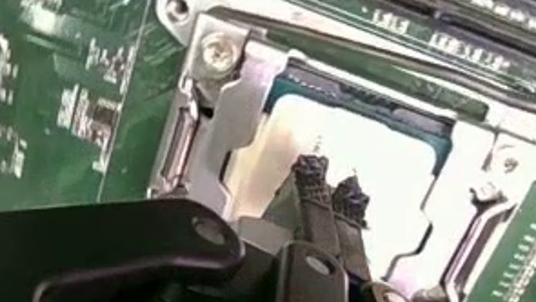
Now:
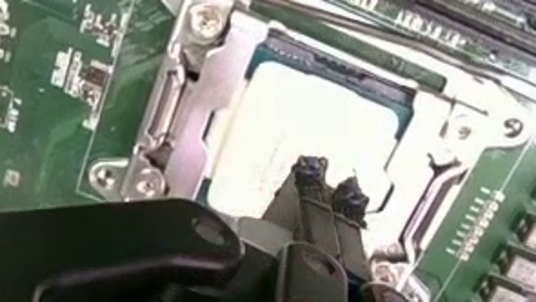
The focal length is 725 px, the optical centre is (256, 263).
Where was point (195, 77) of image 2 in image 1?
[209, 113]
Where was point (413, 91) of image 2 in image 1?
[451, 121]
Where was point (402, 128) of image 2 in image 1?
[440, 162]
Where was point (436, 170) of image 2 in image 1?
[480, 206]
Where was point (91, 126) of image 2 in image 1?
[101, 168]
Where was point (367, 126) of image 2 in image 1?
[401, 161]
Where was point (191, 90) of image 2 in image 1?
[206, 127]
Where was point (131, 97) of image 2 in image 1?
[142, 136]
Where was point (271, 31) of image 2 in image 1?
[291, 61]
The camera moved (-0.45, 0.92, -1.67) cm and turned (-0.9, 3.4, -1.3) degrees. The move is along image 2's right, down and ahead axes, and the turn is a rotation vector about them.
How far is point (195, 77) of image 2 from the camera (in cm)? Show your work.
Same point in image 1: (209, 113)
Lens distortion: small
Without the rotation = (209, 113) rotated by (0.9, -3.4, 1.3) degrees = (169, 99)
Shift in x = 169 - 195 = -26 px
Pixels from centre = 169 - 256 = -87 px
Depth = (focal length · move right - pixels from centre · move ahead) / shift = (725 · (-0.45) - (-87) · (-1.67)) / (-26) = (-326.25 - 145.29) / (-26) = -471.54 / (-26) = 18.1 cm
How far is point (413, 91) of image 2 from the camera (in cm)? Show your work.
Same point in image 1: (451, 121)
Lens distortion: small
Without the rotation = (451, 121) rotated by (0.9, -3.4, 1.3) degrees = (409, 115)
Shift in y = 115 - 91 = 24 px
Pixels from centre = 115 - 263 = -148 px
Depth = (focal length · move down - pixels from centre · move ahead) / shift = (725 · 0.92 - (-148) · (-1.67)) / 24 = (667 - 247.16) / 24 = 419.84 / 24 = 17.5 cm
